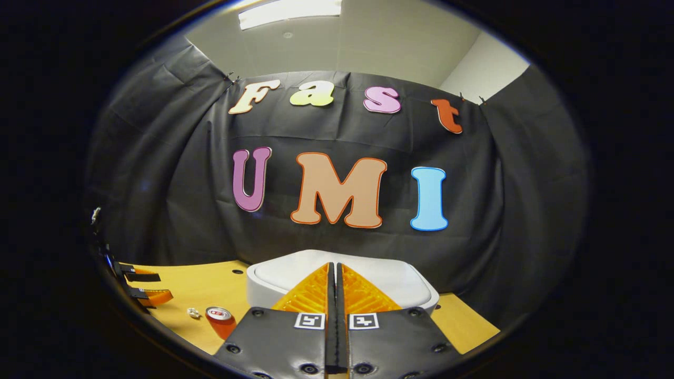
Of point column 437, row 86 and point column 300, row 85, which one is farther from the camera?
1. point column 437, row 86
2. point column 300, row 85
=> 1.
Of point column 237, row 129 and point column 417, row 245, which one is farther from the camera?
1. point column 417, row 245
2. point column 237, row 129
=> 2.
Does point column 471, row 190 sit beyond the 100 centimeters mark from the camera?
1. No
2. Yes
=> 1.
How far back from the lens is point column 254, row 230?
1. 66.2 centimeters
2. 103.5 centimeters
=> 1.
